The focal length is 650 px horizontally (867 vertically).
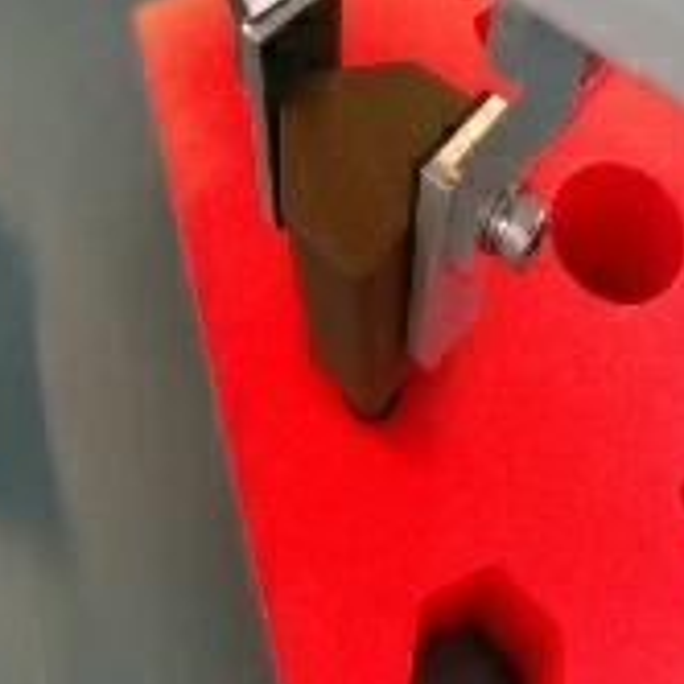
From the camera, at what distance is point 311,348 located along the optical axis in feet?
0.506

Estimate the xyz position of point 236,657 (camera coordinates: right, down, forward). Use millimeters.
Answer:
(-31, 71, 188)

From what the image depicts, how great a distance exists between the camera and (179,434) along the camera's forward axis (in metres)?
0.215

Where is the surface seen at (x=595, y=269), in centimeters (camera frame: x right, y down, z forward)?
(8.2, -1.7, 21.0)

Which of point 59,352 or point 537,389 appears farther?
point 59,352

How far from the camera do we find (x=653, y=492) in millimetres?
149

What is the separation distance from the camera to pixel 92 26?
291 millimetres

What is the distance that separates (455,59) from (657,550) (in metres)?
0.127

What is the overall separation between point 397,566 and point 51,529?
0.124 meters

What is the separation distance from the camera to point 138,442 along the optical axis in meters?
0.215

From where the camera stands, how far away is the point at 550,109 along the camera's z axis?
0.099m

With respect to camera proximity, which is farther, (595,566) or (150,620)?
(150,620)

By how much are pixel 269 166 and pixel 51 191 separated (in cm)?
15.0

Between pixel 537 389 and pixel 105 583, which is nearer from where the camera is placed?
pixel 537 389

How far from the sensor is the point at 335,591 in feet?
0.471

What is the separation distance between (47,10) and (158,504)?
0.638 feet

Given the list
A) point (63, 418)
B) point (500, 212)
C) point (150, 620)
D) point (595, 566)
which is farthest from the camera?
point (63, 418)

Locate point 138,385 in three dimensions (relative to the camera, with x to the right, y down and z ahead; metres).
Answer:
(-0.071, 0.011, 0.223)

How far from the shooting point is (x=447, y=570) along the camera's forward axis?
144 mm

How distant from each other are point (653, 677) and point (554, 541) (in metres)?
0.029

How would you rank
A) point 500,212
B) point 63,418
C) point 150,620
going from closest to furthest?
point 500,212 < point 150,620 < point 63,418

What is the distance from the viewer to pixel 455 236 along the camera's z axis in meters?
0.120

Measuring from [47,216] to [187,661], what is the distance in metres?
0.145
